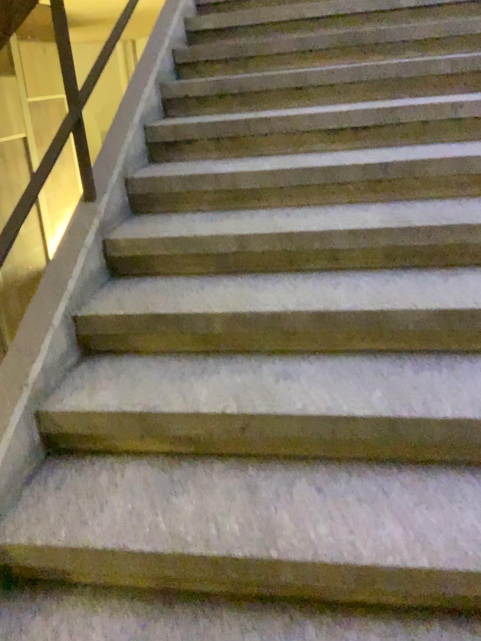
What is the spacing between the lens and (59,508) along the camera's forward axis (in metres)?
1.58

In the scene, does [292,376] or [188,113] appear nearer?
[292,376]

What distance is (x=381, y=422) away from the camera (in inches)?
65.5

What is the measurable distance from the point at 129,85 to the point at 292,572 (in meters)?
2.17

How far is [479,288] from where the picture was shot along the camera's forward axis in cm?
190

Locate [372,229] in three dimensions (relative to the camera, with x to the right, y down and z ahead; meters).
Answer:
(0.43, -0.29, 2.11)

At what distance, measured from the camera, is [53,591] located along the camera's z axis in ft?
5.07

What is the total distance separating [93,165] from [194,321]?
866 mm

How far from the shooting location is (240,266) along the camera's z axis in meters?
2.19

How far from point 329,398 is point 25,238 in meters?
1.08

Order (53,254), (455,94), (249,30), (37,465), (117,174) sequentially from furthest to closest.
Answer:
(249,30) → (455,94) → (117,174) → (53,254) → (37,465)

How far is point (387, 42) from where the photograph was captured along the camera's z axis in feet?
10.2

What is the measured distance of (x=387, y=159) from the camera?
7.89 feet

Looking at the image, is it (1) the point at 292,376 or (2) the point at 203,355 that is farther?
(2) the point at 203,355

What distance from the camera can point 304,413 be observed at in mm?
1677

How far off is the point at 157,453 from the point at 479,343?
0.94 metres

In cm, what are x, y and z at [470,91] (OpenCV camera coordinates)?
(97, -96, 272)

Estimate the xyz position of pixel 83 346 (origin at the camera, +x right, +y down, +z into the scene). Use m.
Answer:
(-0.49, 0.08, 2.04)

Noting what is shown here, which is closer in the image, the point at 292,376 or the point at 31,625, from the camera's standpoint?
the point at 31,625

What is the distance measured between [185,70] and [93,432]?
2.05m

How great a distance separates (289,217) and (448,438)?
35.2 inches

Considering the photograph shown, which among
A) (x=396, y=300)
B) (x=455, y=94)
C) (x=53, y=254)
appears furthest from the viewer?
(x=455, y=94)

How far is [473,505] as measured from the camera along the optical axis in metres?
1.49
